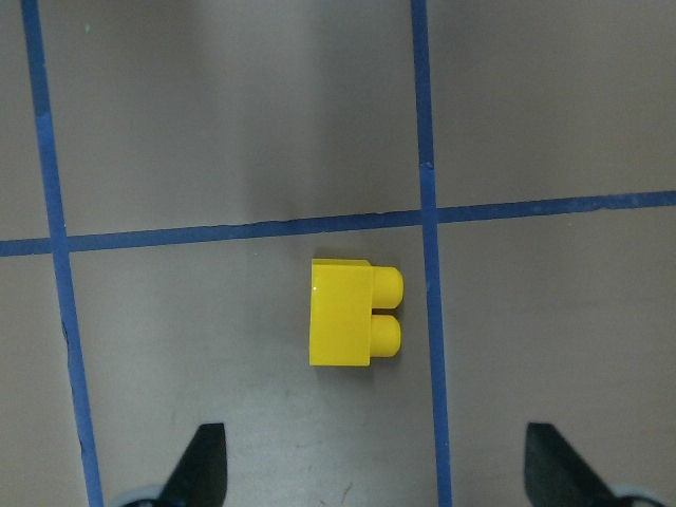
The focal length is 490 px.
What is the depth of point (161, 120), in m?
0.31
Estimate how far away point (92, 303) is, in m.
0.32
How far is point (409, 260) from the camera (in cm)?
32.9
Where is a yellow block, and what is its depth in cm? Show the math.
Pixel: (349, 335)
Endpoints: (354, 365), (358, 260)
Apparent span = sqrt((358 - 354)^2 + (365 - 260)^2) = 105 px
Actual span: about 6.4 cm
Distance = focal length * actual span / apparent span = 490 * 6.4 / 105 = 29.9 cm
